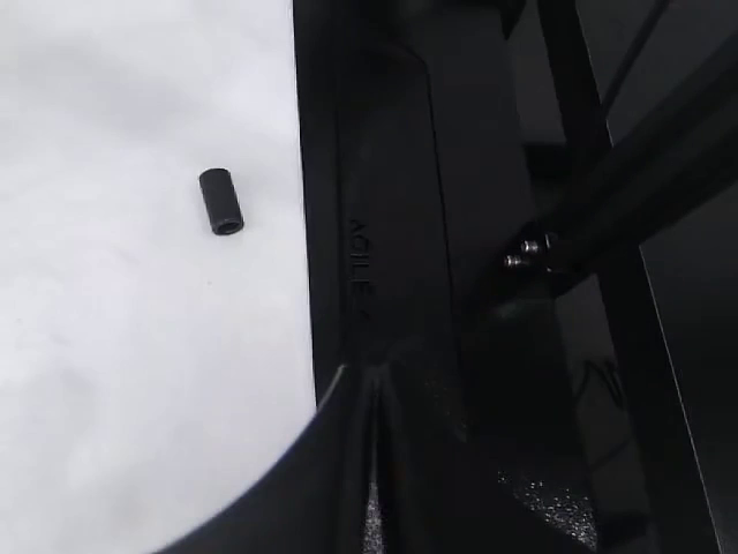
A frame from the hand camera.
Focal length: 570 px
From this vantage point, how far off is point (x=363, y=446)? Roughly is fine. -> 9 cm
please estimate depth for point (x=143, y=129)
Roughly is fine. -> 33 cm
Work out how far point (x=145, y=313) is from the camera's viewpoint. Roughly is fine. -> 29 cm
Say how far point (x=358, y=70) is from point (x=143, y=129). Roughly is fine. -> 14 cm
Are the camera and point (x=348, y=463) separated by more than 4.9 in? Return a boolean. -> False
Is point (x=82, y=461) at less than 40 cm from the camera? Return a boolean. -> True
